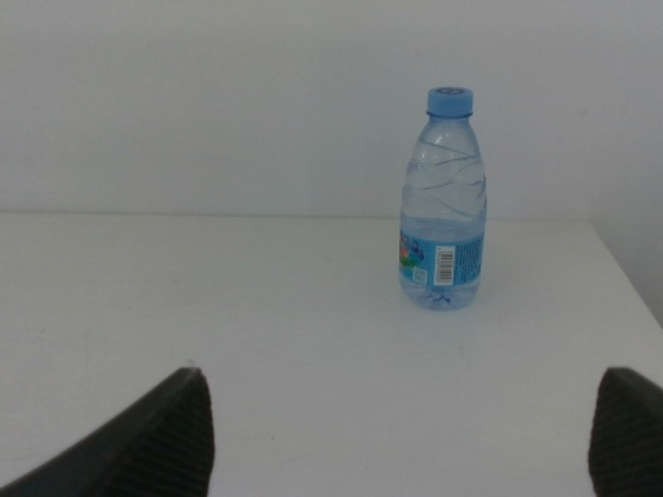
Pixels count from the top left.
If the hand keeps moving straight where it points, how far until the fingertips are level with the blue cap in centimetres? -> About 33.4 cm, forward only.
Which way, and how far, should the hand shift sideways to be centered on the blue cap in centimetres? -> 4.8 cm right or so.
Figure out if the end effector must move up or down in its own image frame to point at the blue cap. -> It's up.
